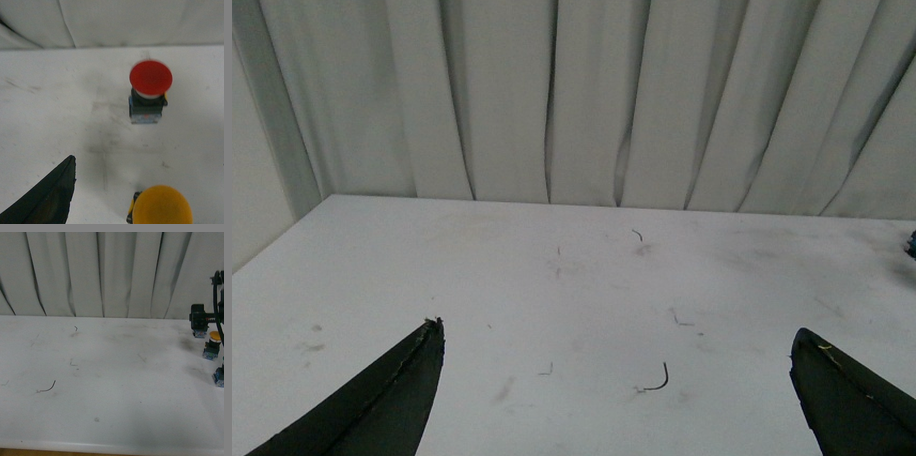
* **jaws-to-red-capped switch at pixel x=150, y=93 translation (inches; positive means right and down and forward):** (0, 0, 3)
